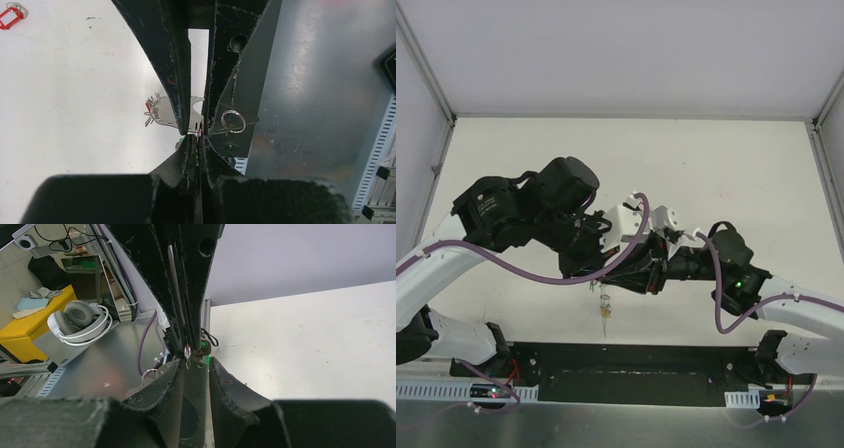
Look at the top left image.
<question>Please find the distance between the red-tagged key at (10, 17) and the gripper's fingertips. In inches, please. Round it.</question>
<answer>17 in</answer>
